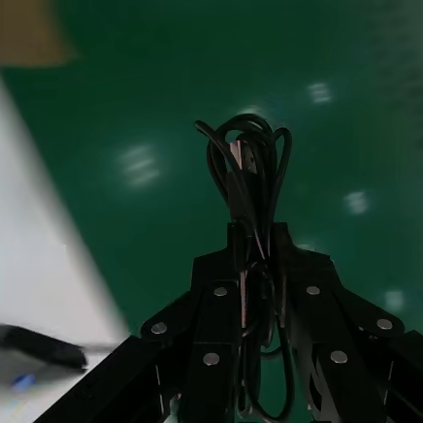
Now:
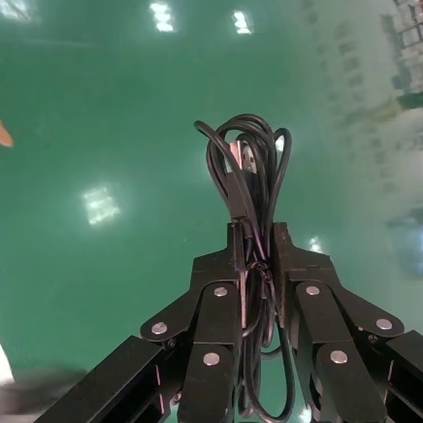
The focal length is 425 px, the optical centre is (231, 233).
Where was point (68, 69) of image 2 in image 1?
out of view
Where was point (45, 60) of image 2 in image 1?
out of view
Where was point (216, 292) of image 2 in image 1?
on the gripper
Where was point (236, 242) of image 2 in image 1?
on the gripper
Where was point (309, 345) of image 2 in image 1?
on the gripper
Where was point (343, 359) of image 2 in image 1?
on the gripper
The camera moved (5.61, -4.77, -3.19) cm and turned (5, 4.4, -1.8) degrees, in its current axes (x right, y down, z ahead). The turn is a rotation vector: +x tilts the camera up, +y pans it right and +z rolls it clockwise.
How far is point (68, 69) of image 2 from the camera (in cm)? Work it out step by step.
In image 1: out of view, so can't triangulate
Depth by eye ≈ 56.2 cm
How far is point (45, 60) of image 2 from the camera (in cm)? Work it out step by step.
In image 1: out of view, so can't triangulate
Depth by eye ≈ 53.4 cm
